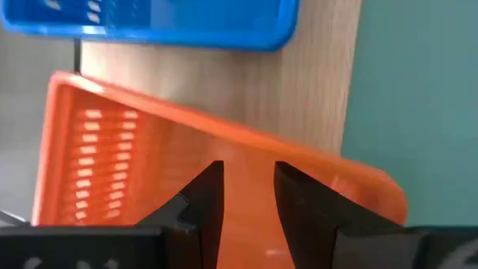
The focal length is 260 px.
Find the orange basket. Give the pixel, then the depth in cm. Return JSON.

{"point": [127, 164], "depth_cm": 17}

